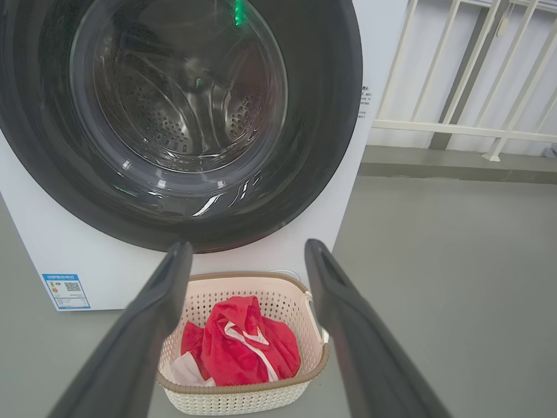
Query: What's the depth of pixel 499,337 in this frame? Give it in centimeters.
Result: 73.5
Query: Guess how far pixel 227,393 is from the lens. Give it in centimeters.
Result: 38.1
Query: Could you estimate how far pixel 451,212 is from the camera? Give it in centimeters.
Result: 128.6
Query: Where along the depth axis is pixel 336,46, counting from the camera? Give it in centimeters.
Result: 37.7
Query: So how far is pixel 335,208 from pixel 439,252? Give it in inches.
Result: 25.5
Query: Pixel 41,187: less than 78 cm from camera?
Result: Yes.
